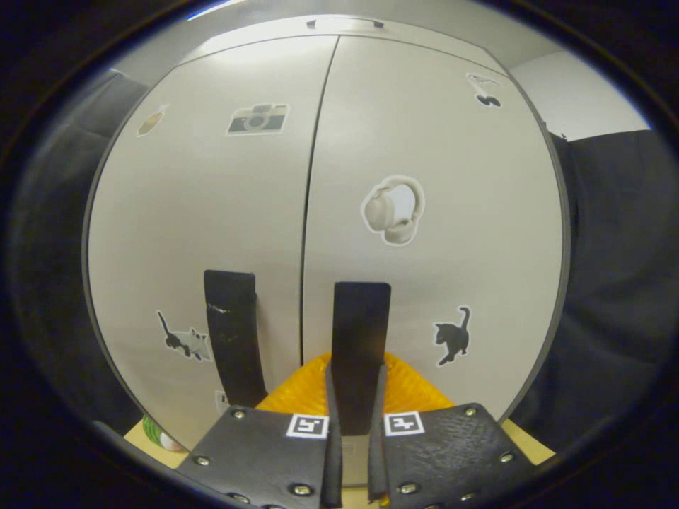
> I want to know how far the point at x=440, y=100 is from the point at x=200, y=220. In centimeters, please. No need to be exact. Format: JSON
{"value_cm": 24}
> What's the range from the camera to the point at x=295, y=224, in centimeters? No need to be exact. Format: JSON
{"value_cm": 15}
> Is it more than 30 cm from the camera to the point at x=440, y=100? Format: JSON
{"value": false}
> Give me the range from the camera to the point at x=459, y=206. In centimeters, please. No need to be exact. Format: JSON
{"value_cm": 15}
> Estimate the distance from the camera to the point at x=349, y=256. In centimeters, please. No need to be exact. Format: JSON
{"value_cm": 15}
